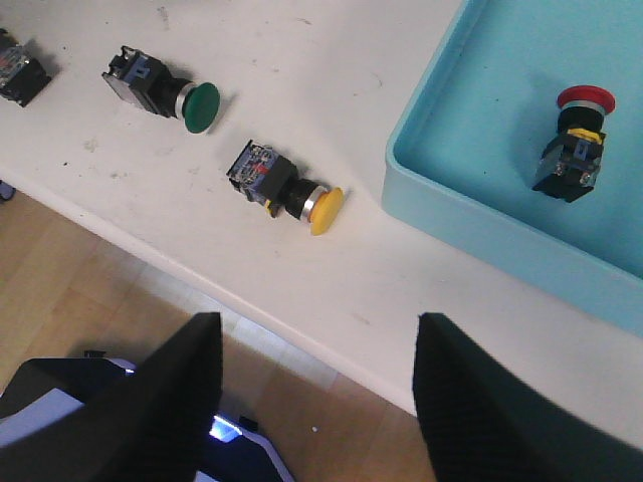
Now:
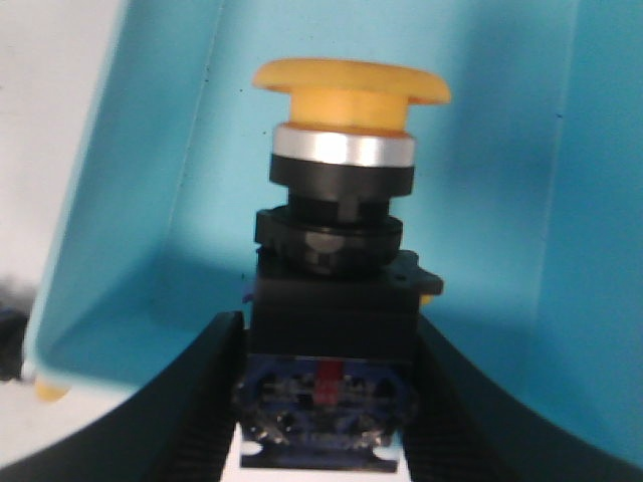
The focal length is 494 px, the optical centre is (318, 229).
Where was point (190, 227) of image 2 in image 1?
[428, 146]
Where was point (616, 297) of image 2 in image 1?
out of view
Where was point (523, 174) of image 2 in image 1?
out of view
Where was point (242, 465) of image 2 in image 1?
moved
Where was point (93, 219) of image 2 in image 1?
[427, 87]
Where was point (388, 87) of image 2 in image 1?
moved
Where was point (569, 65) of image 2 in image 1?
out of view
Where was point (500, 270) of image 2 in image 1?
out of view
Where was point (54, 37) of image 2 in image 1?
out of view
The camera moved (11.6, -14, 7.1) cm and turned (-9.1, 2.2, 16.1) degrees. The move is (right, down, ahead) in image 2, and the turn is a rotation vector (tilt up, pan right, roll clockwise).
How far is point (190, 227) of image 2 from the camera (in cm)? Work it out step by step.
Match in image 1: (428, 146)
Lens distortion: small
With the camera's turn undone = (428, 146) rotated by (9.1, -2.2, -16.1) degrees = (373, 38)
Parallax in y = 38 - 227 = -189 px
Pixels from centre = 38 - 229 = -191 px
Depth = (focal length * move down - pixels from centre * move ahead) / parallax = (494 * (-14) - (-191) * 7.1) / (-189) = (-6916 - (-1356.1)) / (-189) = -5559.9 / (-189) = 29.4 cm
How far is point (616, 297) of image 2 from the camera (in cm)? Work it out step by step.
Match in image 1: out of view, so can't triangulate
Depth: about 21.5 cm
